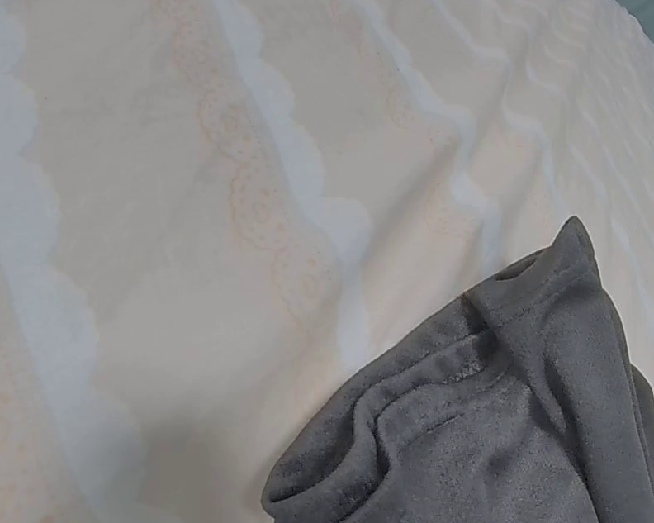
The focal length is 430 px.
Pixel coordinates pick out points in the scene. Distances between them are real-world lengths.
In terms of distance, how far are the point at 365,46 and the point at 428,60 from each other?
4.0cm

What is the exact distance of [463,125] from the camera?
0.195 metres

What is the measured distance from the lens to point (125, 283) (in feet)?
0.319

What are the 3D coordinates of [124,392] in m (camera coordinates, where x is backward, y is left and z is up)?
(-0.087, 0.045, -0.026)

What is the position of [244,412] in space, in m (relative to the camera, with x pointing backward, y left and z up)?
(-0.097, 0.020, -0.035)

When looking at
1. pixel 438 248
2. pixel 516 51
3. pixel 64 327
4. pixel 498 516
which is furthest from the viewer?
pixel 516 51

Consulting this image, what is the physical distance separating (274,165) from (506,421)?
10.9cm

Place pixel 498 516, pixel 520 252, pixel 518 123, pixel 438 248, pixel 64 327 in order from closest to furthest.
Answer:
pixel 64 327, pixel 498 516, pixel 438 248, pixel 520 252, pixel 518 123

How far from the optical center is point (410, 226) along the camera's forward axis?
0.150 m

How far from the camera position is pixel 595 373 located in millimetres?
130

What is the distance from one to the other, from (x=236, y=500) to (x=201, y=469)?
11 mm

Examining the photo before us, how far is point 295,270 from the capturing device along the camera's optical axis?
0.394 ft

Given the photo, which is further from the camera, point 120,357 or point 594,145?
point 594,145

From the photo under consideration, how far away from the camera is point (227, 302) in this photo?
0.107m

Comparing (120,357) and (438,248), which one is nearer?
(120,357)

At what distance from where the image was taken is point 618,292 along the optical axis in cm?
22.5

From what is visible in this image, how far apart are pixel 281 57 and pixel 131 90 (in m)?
0.057

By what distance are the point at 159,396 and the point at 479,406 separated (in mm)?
93

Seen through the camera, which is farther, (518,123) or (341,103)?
(518,123)

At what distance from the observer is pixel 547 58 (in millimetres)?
316

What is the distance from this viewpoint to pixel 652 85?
64.6 centimetres

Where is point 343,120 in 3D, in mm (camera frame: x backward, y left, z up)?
(-156, -5, 51)
